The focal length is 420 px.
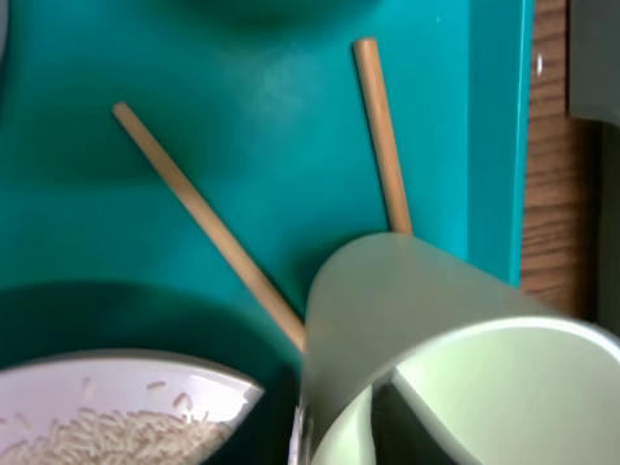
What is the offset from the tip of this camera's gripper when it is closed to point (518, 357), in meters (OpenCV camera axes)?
(0.053, 0.000, 0.016)

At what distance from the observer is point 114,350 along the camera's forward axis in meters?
0.147

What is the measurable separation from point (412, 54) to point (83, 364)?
15.3cm

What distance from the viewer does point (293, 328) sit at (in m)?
0.157

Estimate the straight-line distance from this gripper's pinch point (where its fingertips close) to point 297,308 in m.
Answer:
0.066

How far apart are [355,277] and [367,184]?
4.5cm

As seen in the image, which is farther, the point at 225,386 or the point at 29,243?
the point at 225,386

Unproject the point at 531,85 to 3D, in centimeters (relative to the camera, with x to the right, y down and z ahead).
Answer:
(9.1, -6.0, 16.5)

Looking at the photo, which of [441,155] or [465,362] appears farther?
[441,155]

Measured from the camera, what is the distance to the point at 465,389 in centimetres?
12.7

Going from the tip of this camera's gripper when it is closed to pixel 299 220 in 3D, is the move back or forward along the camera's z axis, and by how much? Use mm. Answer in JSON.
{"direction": "forward", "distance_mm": 57}

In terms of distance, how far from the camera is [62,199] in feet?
0.434

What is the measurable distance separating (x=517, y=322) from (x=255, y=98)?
4.08 inches

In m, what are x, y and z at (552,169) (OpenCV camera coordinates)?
(0.107, -0.028, 0.179)

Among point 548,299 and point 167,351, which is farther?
point 548,299

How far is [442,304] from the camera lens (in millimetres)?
84

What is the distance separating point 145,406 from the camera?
0.150 meters

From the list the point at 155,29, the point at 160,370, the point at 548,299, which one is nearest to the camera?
the point at 155,29

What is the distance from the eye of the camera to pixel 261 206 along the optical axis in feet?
0.483

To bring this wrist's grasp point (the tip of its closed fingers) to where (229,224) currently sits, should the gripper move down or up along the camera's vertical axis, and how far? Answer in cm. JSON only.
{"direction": "up", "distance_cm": 3.7}

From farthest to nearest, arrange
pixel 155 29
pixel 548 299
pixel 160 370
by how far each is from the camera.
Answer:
pixel 548 299, pixel 160 370, pixel 155 29

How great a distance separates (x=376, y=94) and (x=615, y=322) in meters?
0.155

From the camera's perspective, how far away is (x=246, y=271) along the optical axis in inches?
5.81

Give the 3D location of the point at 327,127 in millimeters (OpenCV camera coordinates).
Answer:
(6, -36, 146)

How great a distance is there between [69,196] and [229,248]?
0.051 metres

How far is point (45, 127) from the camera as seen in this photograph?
12.6 centimetres

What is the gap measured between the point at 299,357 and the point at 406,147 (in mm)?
91
